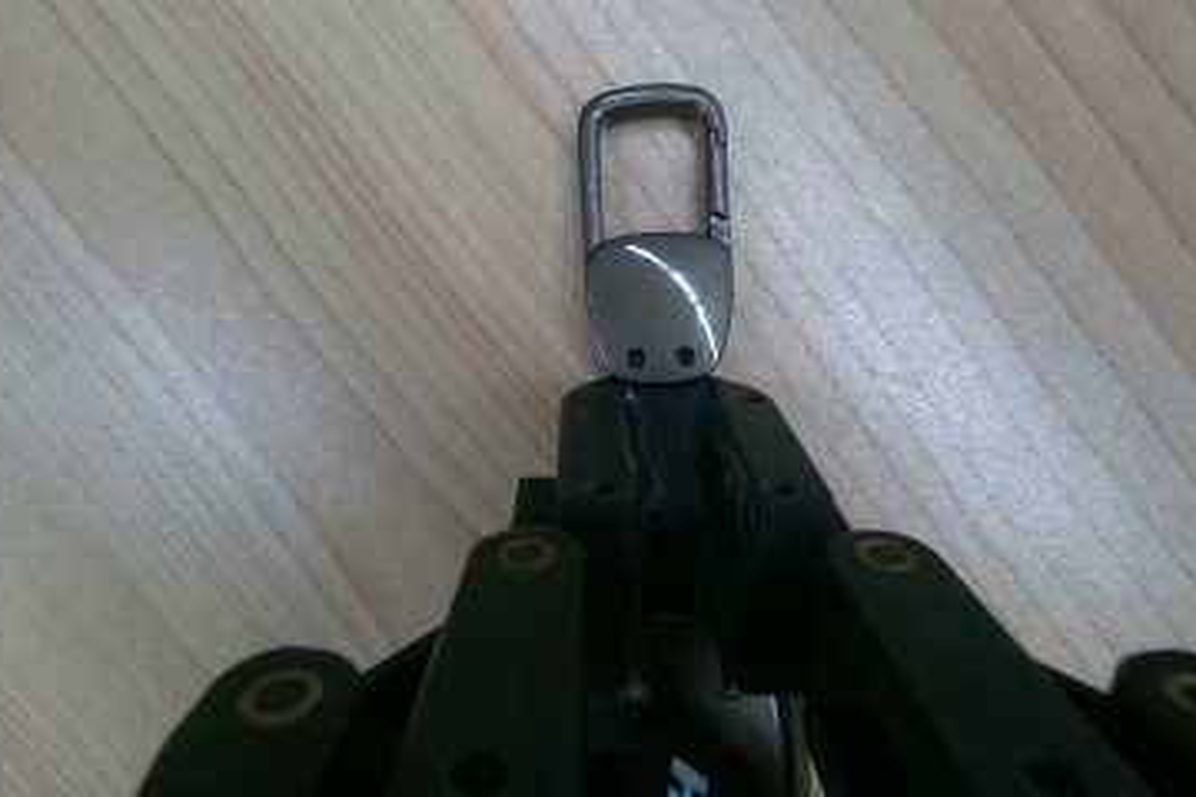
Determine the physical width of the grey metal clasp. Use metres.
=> 0.020 m
